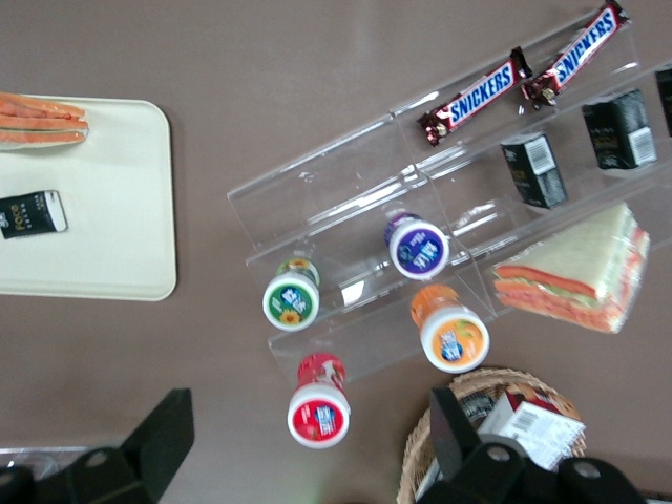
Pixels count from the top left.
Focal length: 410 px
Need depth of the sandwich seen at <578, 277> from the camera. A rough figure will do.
I'd estimate 32 centimetres.
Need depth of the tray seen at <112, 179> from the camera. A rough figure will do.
I'd estimate 53 centimetres.
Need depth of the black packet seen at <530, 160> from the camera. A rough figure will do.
I'd estimate 39 centimetres.
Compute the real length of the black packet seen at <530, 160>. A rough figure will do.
Roughly 8 centimetres.
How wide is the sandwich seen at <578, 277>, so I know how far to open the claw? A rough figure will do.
Roughly 12 centimetres.
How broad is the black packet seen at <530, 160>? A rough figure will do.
Best guess: 4 centimetres.
